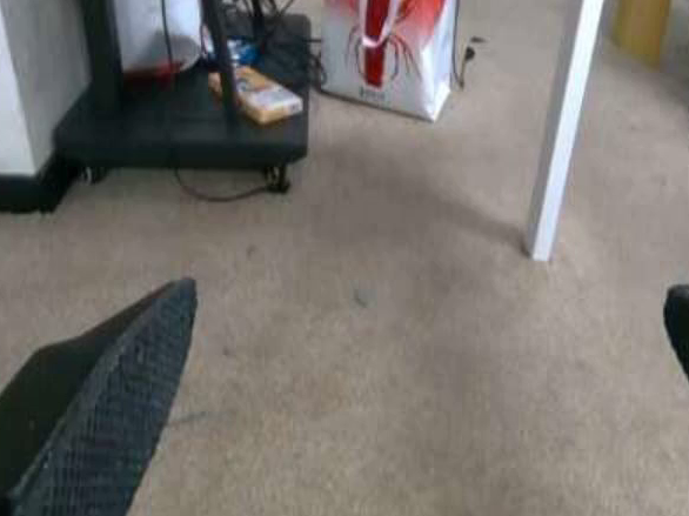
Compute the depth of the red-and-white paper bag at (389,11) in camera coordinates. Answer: I'd say 48.3 in.
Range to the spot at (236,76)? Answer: The camera is 43.9 in from the spot at (236,76).
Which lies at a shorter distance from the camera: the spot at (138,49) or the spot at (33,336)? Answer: That's the spot at (33,336).
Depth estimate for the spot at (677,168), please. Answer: Close to 46.5 in.
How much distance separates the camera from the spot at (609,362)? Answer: I'd say 28.5 in.
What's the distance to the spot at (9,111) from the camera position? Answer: Estimated at 34.7 in.
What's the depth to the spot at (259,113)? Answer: Close to 40.5 in.
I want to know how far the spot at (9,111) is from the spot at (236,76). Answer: The distance is about 15.3 in.
